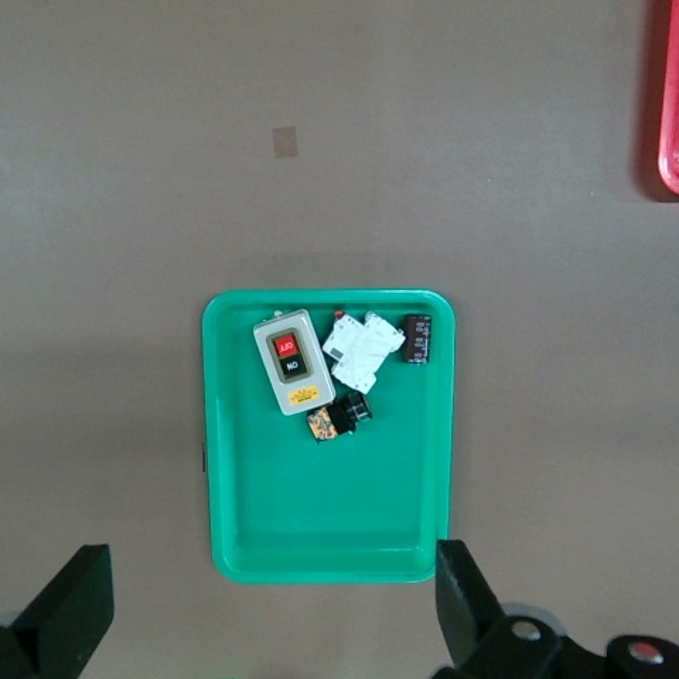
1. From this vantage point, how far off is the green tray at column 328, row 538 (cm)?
63.7 cm
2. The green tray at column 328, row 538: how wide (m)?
0.266 m
